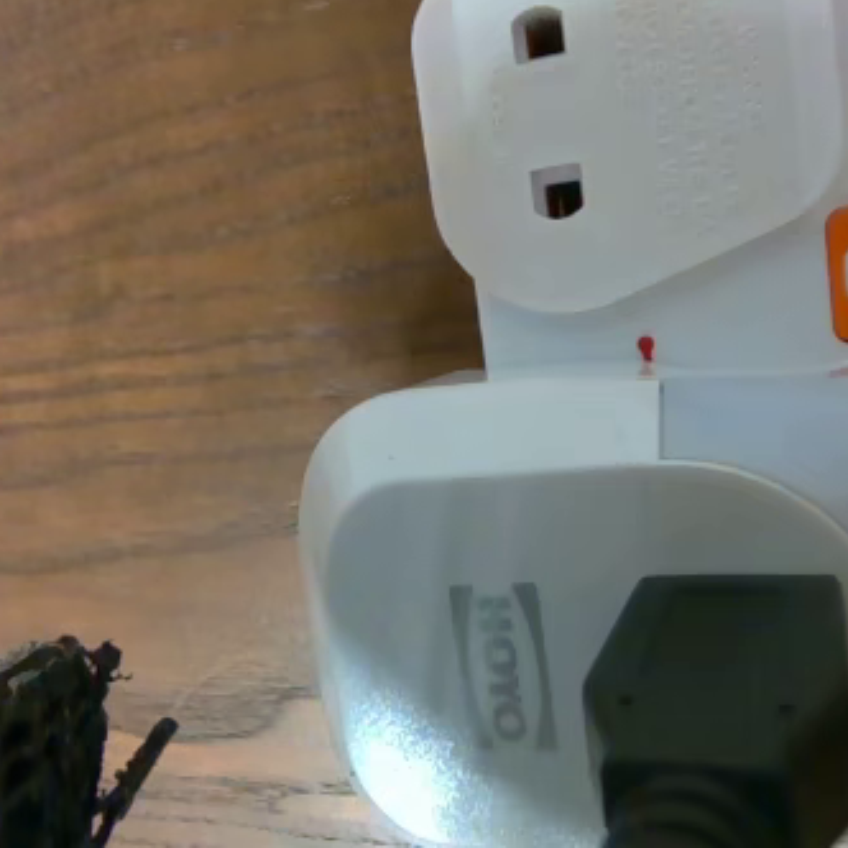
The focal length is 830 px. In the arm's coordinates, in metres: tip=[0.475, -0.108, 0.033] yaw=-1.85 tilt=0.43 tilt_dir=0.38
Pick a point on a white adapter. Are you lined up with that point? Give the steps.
White adapter: at (724, 95)
Spot straight below the gripper: (483, 688)
Error right in the image ≈ 0.025 m
Error up in the image ≈ 0.066 m
Image right, in the arm's axes = (cos(yaw), sin(yaw)) = (cos(-1.85), sin(-1.85)) = (-0.276, -0.961)
Image up, in the arm's axes = (-sin(yaw), cos(yaw)) = (0.961, -0.276)
Move = error right · image right + error up · image up = 0.025 · (-0.276, -0.961) + 0.066 · (0.961, -0.276) = (0.057, -0.042) m
New position = tip + move = (0.475, -0.108) + (0.057, -0.042) = (0.532, -0.150) m
Distance to move = √(0.057² + (-0.042)²) = 0.071 m
Lined up (within 0.02 m)? 0.071 ≥ 0.02, so no
